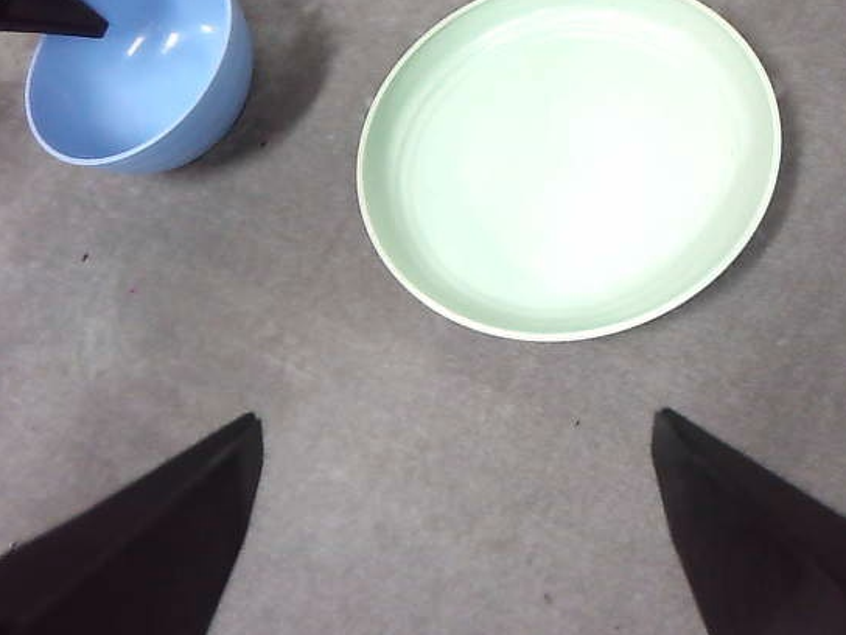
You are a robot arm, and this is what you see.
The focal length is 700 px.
<question>At what distance from the camera does the green plate at pixel x=571, y=153 appear?</question>
<answer>~13.9 inches.</answer>
<question>How far left or right of the fingertips is the green plate at pixel x=571, y=153?</question>
<answer>Right 2.3 inches.</answer>
